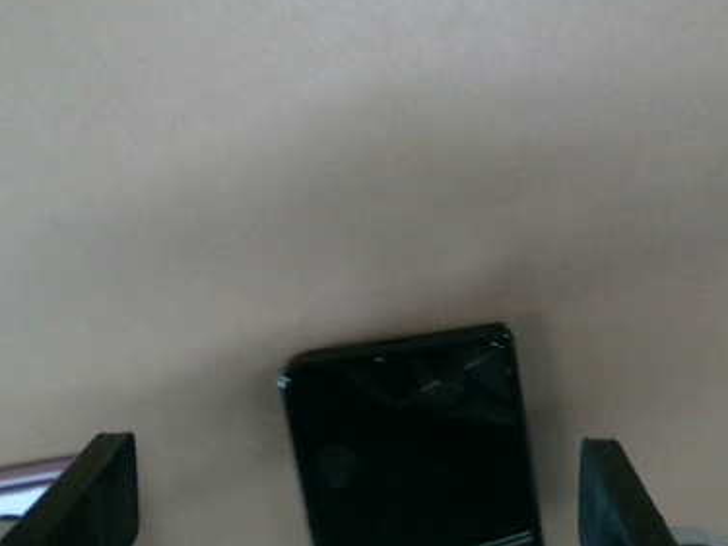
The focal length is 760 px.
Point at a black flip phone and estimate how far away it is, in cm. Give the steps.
Location: (408, 428)
Opposite edges: (308, 507), (531, 474)
Size in the image = sqrt((531 - 308)^2 + (507 - 474)^2) = 225 px
Physical size ≈ 6.8 cm
Depth = focal length * physical size / size in the image = 760 * 6.8 / 225 = 23.0 cm
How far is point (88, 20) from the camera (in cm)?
21.9
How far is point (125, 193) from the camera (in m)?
0.227
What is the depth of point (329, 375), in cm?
22.3
